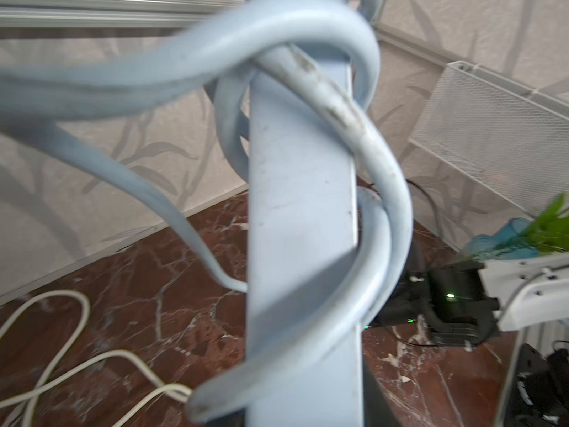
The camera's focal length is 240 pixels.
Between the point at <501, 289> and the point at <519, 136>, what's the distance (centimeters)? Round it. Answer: 44
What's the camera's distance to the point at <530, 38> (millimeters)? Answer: 459
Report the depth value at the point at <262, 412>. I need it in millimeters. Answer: 56
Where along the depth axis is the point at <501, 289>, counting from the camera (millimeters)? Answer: 245
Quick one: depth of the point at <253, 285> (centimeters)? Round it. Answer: 6
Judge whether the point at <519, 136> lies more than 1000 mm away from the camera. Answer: no
